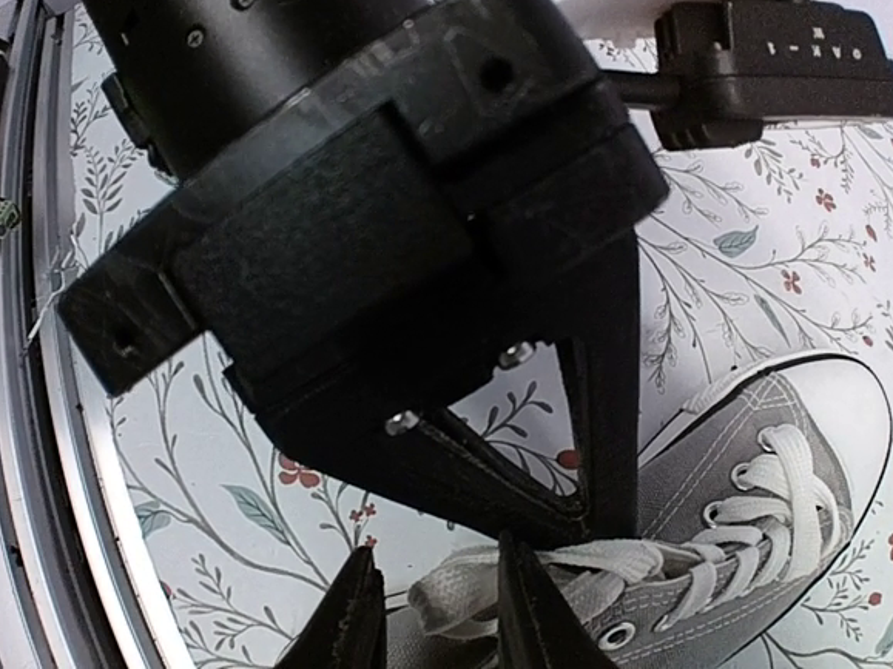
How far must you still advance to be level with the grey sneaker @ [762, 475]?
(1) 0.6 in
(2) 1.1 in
(2)
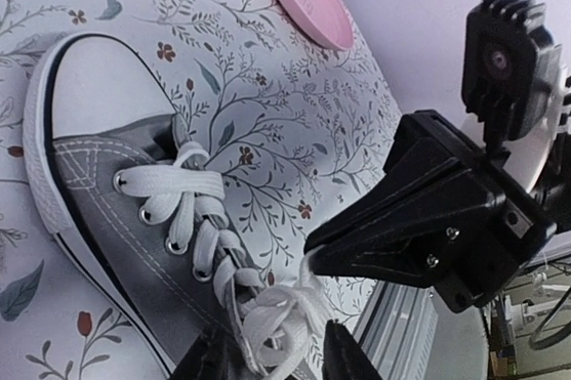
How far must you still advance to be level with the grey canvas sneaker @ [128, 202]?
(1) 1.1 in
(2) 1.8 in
(2)
